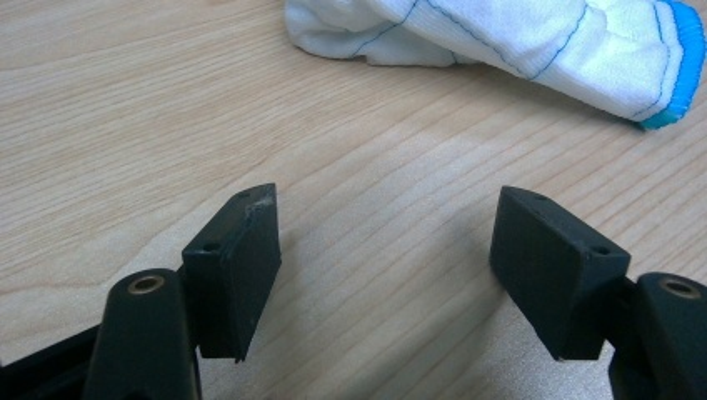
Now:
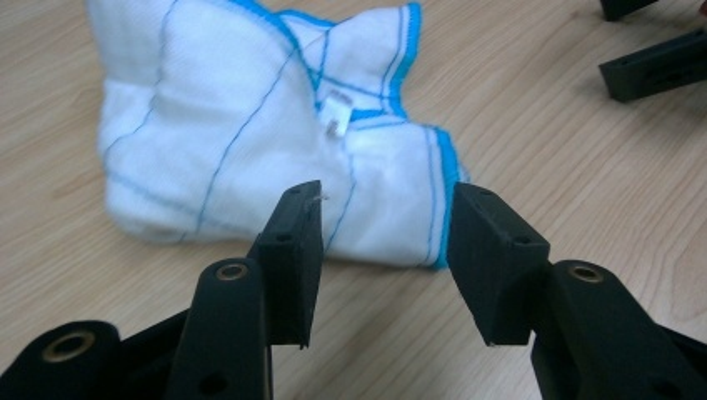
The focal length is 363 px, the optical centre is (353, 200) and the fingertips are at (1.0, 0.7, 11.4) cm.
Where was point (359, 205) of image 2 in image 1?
[585, 35]
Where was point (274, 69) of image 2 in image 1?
out of view
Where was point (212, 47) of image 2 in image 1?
out of view
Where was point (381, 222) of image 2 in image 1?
[603, 56]
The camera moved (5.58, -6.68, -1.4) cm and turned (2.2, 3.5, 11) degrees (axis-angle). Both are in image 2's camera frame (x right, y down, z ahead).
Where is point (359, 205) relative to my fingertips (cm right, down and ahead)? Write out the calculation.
Same point in image 1: (585, 35)
Lens distortion: small
With the camera's turn undone = (585, 35) rotated by (-2.2, -3.5, -11) degrees = (519, 20)
Parallax in y = 20 - 205 = -185 px
Pixels from centre = 20 - 200 = -180 px
Depth = (focal length · move down - pixels from centre · move ahead) / parallax = (363 · (-6.68) - (-180) · (-1.4)) / (-185) = (-2424.84 - 252) / (-185) = -2676.84 / (-185) = 14.5 cm
Right of the camera = (x - centre x) · depth / focal length = (359 - 353) · 14.5 / 363 = 0.2 cm
Down from the camera = (y - centre y) · depth / focal length = (205 - 200) · 14.5 / 363 = 0.2 cm
From the fingertips = (right, down, depth) - fingertips = (0.2, 0.2, 14.5) - (1.0, 0.7, 11.4) = (-0.8, -0.5, 3.1) cm
Between the fingers? no
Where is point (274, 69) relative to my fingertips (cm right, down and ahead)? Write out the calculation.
Same point in image 1: out of view, so can't triangulate
Depth ≈ 14.5 cm
Right of the camera = (x - centre x) · depth / focal length = (274 - 353) · 14.5 / 363 = -3.2 cm
Down from the camera = (y - centre y) · depth / focal length = (69 - 200) · 14.5 / 363 = -5.2 cm
From the fingertips = (right, down, depth) - fingertips = (-3.2, -5.2, 14.5) - (1.0, 0.7, 11.4) = (-4.2, -5.9, 3.1) cm
Between the fingers? no
